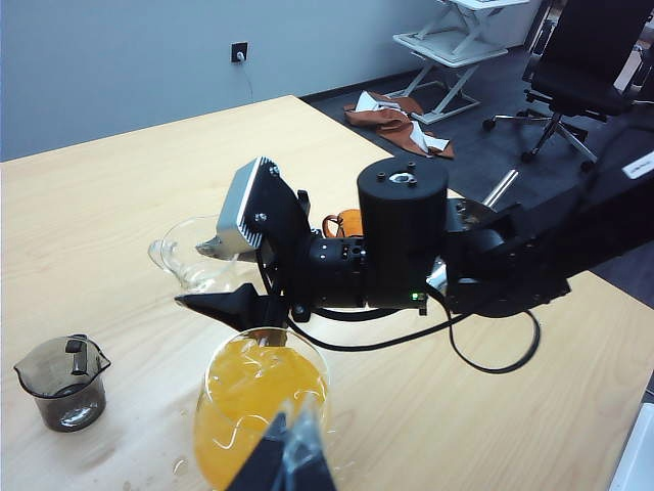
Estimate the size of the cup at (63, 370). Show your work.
Physical size: about 7.9 cm
Opposite edges: (46, 342), (94, 420)
Size in the image = sqrt((94 - 46)^2 + (420 - 342)^2) = 92 px
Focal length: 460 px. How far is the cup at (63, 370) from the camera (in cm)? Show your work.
Depth = focal length * physical size / size in the image = 460 * 7.9 / 92 = 39.5 cm
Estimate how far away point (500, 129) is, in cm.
311.7
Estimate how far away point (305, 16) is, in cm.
248.5
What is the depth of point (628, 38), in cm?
208.3
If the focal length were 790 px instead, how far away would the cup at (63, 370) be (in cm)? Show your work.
Depth = focal length * physical size / size in the image = 790 * 7.9 / 92 = 67.8 cm
